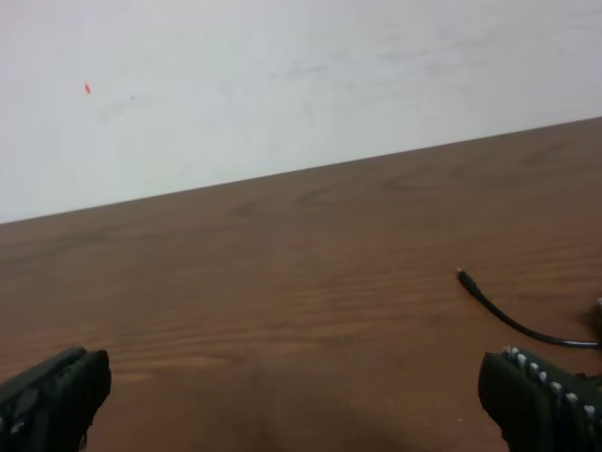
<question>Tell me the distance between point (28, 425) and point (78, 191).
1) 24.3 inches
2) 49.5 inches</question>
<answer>1</answer>
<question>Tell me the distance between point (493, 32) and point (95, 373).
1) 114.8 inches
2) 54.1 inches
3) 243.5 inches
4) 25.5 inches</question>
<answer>4</answer>
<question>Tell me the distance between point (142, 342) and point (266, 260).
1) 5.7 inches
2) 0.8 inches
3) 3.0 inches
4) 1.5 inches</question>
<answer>1</answer>
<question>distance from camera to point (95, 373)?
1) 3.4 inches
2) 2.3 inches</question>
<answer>1</answer>
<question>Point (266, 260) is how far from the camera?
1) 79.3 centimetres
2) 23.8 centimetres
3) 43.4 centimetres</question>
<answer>3</answer>
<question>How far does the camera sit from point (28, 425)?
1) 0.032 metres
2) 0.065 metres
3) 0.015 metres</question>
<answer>2</answer>
